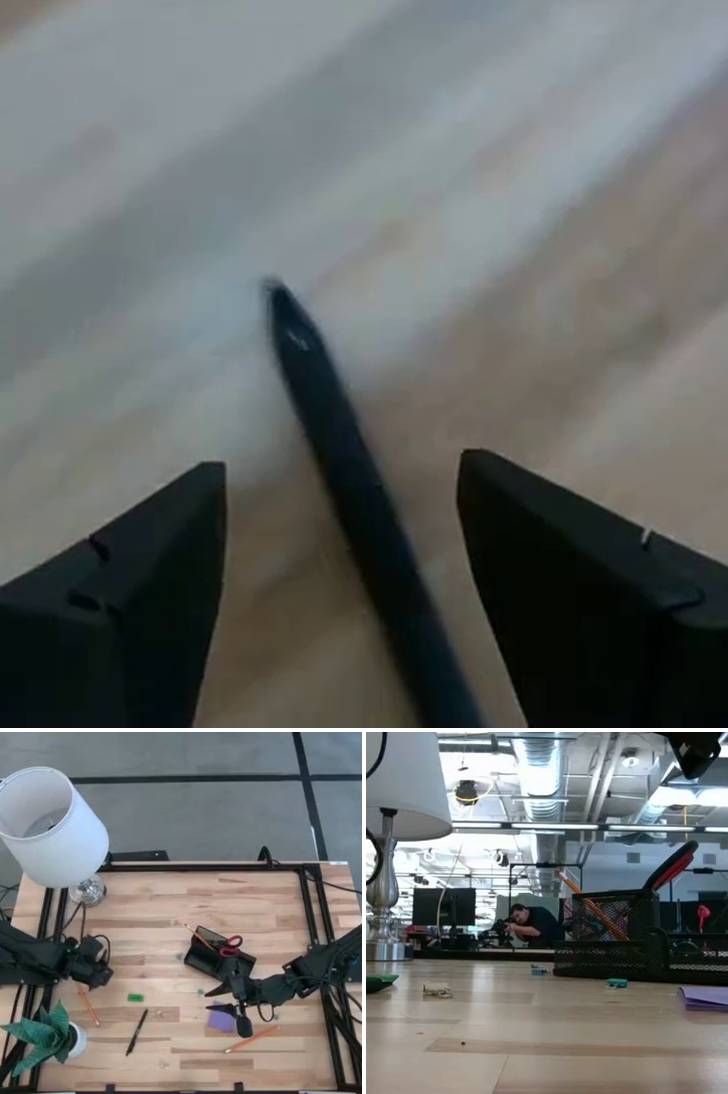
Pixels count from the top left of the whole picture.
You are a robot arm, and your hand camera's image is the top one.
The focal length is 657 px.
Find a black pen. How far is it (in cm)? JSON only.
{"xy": [359, 505], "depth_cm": 12.0}
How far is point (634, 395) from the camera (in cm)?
12.4
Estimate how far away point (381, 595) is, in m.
0.12
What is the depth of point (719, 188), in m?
0.13
